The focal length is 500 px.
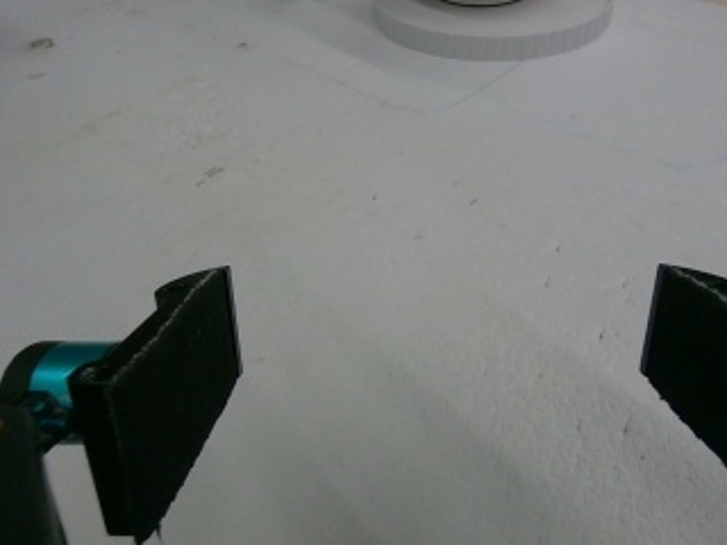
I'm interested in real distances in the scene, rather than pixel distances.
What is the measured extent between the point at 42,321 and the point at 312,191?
4.66 inches

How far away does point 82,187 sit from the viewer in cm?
24.7

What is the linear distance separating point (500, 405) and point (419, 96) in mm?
189

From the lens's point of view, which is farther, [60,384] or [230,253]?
[230,253]

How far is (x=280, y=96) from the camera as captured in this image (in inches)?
11.41

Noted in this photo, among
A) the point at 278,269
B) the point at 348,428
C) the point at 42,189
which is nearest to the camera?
the point at 348,428

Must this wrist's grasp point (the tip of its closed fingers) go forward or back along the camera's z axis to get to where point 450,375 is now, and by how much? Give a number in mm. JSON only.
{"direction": "forward", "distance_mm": 47}

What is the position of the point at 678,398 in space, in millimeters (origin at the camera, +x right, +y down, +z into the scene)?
(58, 23, 87)

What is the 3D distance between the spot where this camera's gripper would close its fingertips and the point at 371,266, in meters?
0.083

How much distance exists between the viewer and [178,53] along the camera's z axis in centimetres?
34.2

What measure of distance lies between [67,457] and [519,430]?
0.132 m

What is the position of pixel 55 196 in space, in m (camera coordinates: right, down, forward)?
(-0.147, -0.037, 0.243)

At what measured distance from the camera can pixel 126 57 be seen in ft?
1.126

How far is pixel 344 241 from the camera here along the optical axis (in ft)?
0.671

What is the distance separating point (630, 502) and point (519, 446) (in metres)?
0.031

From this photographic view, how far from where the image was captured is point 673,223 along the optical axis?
195 millimetres

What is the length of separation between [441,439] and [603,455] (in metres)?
0.046

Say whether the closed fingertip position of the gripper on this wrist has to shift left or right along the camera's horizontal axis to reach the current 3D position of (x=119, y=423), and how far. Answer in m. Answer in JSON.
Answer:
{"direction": "left", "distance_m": 0.045}

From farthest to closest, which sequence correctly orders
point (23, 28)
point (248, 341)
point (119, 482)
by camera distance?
1. point (23, 28)
2. point (248, 341)
3. point (119, 482)

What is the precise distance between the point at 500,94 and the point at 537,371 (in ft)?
0.579

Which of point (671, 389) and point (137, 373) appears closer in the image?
point (137, 373)

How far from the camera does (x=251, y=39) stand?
0.348 meters

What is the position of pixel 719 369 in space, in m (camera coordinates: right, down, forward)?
(0.058, 0.016, 0.077)

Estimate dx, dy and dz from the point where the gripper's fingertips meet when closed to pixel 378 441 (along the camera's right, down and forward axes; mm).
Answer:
(-10, 44, 35)

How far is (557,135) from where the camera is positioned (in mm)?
242

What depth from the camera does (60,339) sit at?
0.604 ft

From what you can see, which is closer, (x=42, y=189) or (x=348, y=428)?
(x=348, y=428)
